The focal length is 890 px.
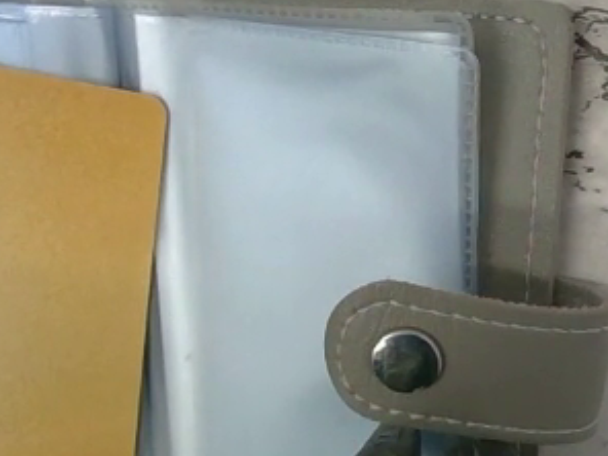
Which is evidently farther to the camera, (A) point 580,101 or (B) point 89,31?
(B) point 89,31

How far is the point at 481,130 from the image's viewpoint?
13.3 cm

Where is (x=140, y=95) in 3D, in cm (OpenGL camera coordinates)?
(-2.5, 2.1, -15.2)

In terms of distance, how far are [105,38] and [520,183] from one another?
2.75 inches

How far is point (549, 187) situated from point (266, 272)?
1.95 inches

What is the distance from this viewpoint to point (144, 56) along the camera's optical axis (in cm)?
15.2

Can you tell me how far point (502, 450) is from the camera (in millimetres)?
117

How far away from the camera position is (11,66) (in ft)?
0.511

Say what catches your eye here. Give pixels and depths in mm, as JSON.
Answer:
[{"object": "open wallet", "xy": [300, 194], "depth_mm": 146}, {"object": "gold card", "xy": [23, 286], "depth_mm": 162}]

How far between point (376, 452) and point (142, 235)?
0.060 meters

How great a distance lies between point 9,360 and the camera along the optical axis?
0.166m

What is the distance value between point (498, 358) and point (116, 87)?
7.7cm

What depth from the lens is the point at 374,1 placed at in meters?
0.140

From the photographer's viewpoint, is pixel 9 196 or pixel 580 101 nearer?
pixel 580 101

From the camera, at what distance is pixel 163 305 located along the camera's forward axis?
0.531ft

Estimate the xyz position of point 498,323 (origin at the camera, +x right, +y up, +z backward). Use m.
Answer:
(0.026, -0.013, -0.117)

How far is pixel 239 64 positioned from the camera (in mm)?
146
